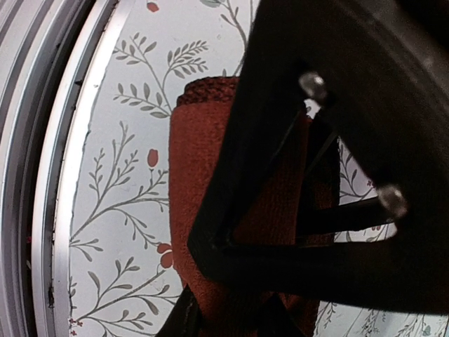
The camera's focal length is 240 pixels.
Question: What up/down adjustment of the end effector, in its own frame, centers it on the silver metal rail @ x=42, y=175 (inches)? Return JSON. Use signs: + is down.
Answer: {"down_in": -1.3}

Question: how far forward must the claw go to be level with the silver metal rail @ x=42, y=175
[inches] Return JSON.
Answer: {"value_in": 1.6}

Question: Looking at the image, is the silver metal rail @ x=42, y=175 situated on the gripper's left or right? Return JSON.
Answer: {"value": "left"}

